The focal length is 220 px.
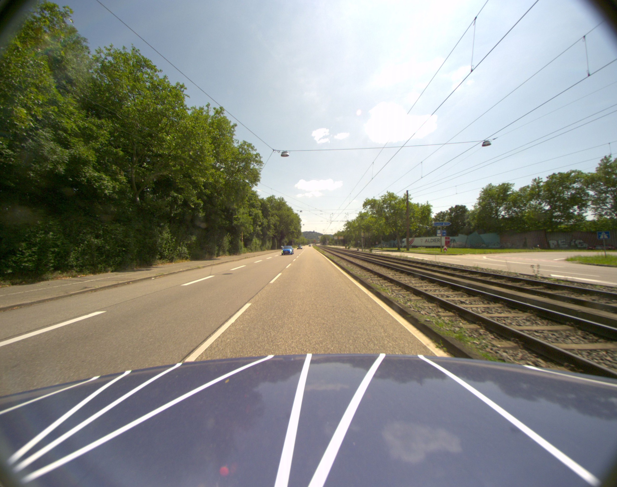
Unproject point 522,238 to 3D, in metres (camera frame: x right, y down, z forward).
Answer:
(53.63, -1.87, 54.52)

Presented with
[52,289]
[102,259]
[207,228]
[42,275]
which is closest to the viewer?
[52,289]

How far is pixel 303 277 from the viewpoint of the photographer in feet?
35.6

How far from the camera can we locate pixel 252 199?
4615cm

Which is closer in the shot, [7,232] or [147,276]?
[7,232]

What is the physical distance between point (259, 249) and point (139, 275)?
3696 cm

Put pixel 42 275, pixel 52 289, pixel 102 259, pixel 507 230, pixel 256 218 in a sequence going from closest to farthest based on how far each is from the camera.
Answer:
pixel 52 289 → pixel 42 275 → pixel 102 259 → pixel 256 218 → pixel 507 230

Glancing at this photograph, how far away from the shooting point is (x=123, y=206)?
45.2 ft

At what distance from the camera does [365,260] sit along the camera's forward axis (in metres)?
18.9

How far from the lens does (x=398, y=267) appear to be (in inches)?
512

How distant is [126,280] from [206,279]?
3.86m

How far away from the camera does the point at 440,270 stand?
1230 cm

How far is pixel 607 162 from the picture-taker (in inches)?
1649

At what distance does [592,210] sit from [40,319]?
77.3 metres

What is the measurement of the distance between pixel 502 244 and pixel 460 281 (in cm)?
6762

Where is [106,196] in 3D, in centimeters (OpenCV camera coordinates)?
(-1138, -276, 1215)

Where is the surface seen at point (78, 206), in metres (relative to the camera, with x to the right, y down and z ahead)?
(-12.71, -2.17, 11.94)

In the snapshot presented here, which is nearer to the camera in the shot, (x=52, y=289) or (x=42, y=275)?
(x=52, y=289)

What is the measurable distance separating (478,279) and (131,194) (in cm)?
2007

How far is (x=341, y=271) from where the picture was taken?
12.5m

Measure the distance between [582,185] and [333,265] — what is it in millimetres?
61619

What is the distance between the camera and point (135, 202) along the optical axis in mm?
17501

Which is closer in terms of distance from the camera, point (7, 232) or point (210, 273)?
point (7, 232)
